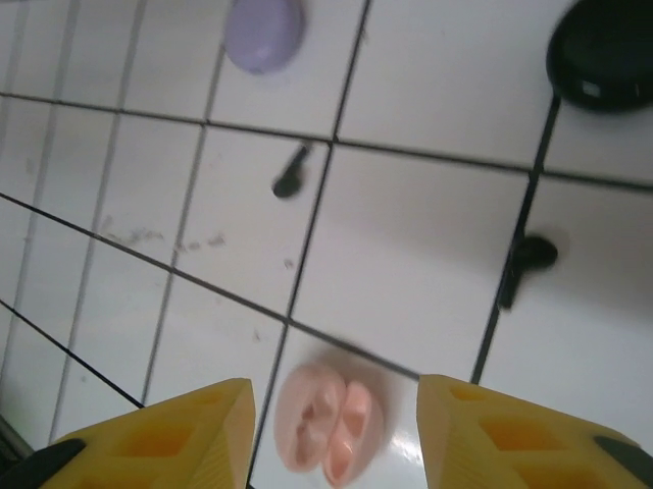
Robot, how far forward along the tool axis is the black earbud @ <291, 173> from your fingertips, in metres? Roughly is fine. 0.15 metres
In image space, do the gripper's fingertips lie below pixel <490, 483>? No
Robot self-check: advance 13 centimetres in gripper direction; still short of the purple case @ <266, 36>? Yes
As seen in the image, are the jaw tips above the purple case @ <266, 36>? No
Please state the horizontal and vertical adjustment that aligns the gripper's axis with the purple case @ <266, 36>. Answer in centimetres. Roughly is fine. 4 centimetres left / 8 centimetres up
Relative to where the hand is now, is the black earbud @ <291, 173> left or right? Left
